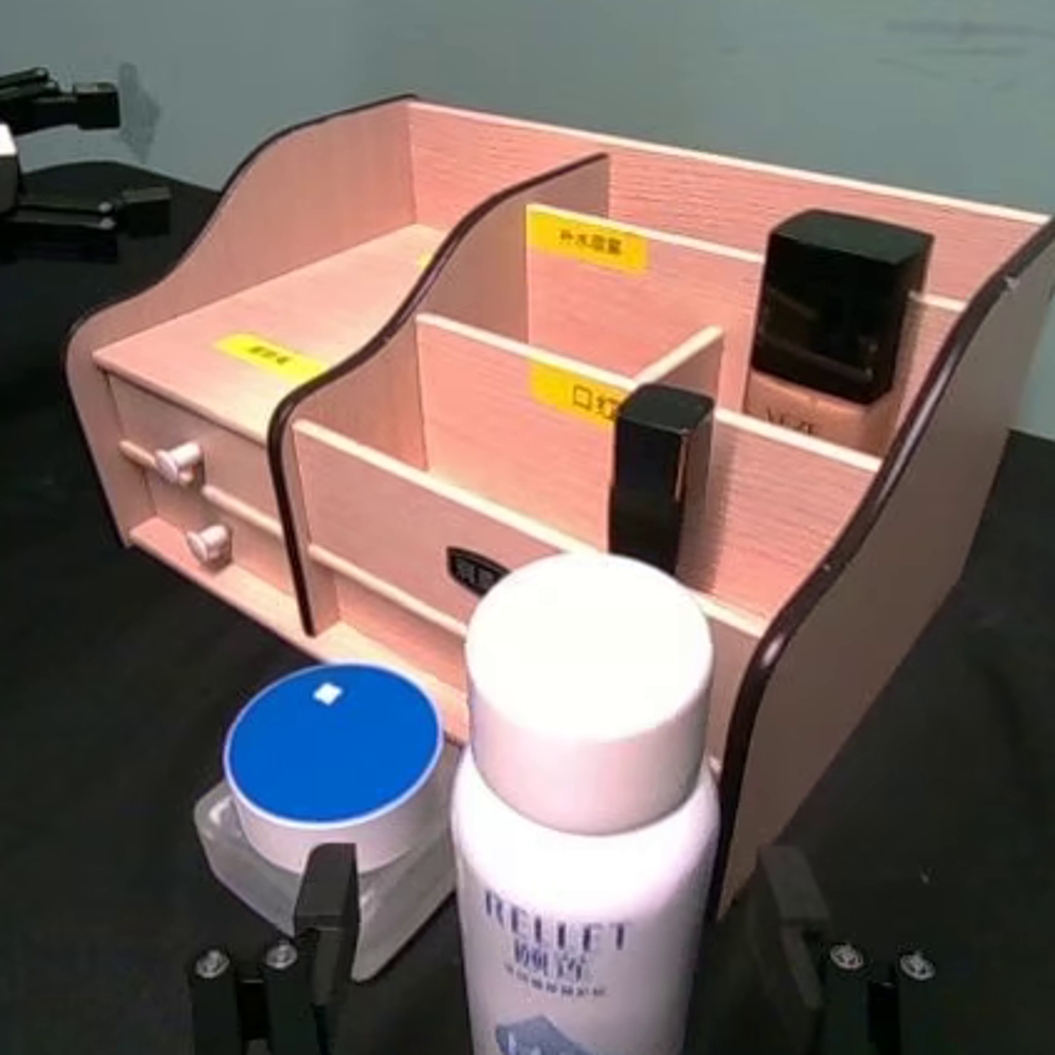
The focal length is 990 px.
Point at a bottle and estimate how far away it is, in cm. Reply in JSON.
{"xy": [584, 814], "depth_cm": 13.9}
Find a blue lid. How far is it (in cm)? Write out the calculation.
Position in the image: (335, 739)
Edges: (225, 743), (440, 743)
Apparent size = 440 - 225 = 215 px
Real size ~ 5.3 cm
Distance = focal length * real size / apparent size = 990 * 5.3 / 215 = 24.4 cm
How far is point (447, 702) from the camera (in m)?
0.317
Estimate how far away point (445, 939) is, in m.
0.257
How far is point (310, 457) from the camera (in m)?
0.298
